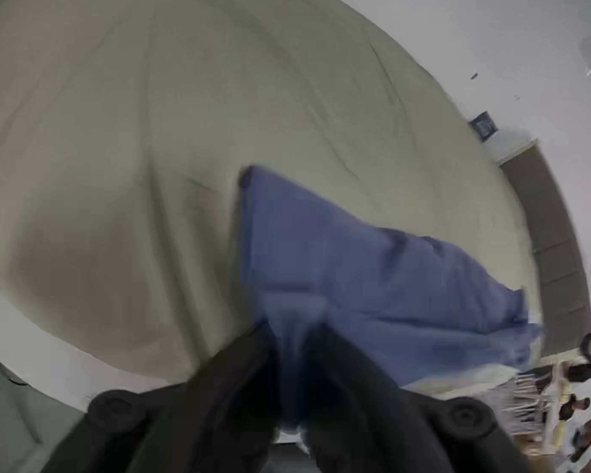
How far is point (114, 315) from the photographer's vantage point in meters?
0.088

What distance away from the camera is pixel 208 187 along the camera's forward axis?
5.02 inches

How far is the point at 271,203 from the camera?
0.135 metres

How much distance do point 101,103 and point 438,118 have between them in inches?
24.95

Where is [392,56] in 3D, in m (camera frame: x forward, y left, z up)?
(0.501, -0.270, 0.488)

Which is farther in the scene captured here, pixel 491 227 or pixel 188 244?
pixel 491 227

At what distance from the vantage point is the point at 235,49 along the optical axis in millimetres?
173

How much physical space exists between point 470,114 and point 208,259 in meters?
1.466

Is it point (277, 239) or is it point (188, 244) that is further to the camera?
point (277, 239)

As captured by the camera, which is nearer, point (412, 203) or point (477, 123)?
point (412, 203)

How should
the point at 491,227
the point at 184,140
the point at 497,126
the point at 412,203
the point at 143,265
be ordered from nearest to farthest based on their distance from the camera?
the point at 143,265
the point at 184,140
the point at 412,203
the point at 491,227
the point at 497,126

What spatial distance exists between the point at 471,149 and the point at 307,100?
744mm

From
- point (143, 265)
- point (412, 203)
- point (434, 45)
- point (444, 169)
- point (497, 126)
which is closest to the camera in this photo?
point (143, 265)

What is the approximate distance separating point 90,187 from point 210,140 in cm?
7.7

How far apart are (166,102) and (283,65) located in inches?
5.25

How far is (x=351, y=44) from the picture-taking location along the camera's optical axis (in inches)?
13.16

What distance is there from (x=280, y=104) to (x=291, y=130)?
28 millimetres

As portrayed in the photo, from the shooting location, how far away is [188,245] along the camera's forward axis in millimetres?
107

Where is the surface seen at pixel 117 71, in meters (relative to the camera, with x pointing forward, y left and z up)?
(0.110, 0.125, 0.110)

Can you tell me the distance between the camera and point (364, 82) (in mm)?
288

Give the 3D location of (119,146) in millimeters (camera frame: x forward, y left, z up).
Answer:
(104, 98, 48)

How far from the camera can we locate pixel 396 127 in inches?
11.29

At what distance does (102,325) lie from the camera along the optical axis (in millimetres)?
83
